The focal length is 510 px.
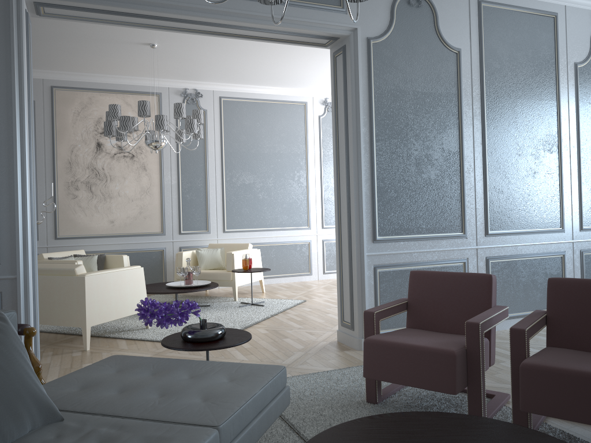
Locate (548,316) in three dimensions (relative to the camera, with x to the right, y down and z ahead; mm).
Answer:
(1151, 472, 2327)

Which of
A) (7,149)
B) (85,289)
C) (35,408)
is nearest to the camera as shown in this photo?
(35,408)

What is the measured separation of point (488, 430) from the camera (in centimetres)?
164

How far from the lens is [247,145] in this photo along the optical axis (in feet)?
23.1

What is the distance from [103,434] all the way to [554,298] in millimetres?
1949

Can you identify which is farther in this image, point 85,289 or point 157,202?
point 157,202

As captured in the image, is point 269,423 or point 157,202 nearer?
point 269,423

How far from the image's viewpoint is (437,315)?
2666mm

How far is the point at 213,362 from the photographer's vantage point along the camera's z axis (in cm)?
205

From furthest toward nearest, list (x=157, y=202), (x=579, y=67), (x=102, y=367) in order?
(x=157, y=202) > (x=579, y=67) > (x=102, y=367)

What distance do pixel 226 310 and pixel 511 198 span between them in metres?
2.88

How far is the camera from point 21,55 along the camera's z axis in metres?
2.78

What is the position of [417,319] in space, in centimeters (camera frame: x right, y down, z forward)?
(65, 57, 273)

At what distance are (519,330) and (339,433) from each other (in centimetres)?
90

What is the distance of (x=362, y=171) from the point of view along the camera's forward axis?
355cm

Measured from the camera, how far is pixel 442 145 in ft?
12.5

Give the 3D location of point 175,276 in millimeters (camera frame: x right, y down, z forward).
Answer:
(-1420, 756, 6039)

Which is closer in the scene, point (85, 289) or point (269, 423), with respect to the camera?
point (269, 423)

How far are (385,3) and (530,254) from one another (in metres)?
2.27

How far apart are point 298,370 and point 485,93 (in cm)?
254

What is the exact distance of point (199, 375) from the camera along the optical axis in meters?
1.90

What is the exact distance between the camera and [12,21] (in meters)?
2.74

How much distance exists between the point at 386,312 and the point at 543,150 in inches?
97.6
